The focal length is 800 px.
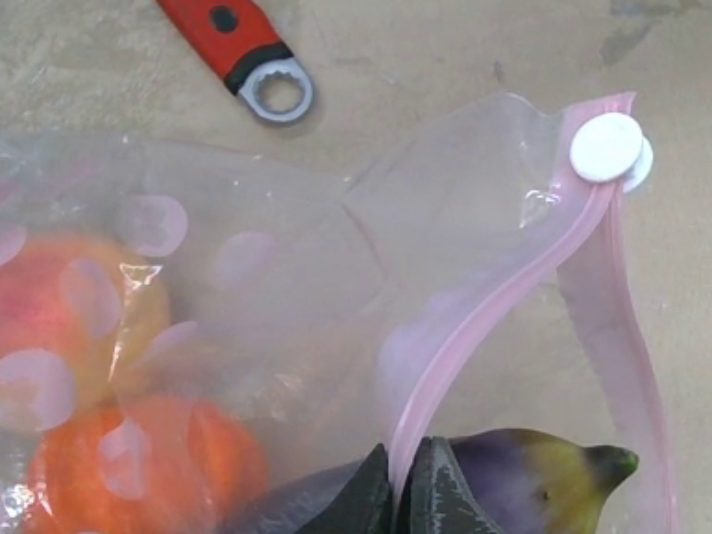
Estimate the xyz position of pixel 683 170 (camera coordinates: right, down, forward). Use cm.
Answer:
(15.9, -4.7, 37.1)

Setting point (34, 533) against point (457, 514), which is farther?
point (34, 533)

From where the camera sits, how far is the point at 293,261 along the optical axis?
0.356m

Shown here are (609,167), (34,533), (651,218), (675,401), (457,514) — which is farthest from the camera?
(651,218)

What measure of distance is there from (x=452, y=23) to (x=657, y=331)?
17.9 cm

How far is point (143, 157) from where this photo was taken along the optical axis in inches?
14.62

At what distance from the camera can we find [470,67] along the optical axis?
386mm

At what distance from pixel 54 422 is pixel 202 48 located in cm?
18.2

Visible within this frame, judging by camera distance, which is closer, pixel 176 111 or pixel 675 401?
pixel 675 401

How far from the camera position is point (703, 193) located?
1.208 feet

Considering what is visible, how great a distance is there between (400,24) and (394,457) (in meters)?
0.306

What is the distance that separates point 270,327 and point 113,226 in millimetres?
81

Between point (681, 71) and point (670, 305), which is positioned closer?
point (670, 305)

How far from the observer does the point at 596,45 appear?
0.389m

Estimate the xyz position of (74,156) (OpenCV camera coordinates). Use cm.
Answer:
(-12.2, -4.8, 37.1)

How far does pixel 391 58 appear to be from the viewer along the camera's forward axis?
387 millimetres

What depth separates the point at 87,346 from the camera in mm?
289

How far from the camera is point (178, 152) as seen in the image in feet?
1.225

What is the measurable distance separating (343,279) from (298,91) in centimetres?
9.3

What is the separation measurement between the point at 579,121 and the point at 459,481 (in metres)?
0.084

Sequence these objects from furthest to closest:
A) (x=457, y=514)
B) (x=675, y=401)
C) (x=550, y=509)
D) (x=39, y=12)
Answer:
1. (x=39, y=12)
2. (x=675, y=401)
3. (x=550, y=509)
4. (x=457, y=514)

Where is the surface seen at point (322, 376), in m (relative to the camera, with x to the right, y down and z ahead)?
(-0.013, 0.046, 0.338)

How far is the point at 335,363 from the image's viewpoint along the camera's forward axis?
1.117 ft
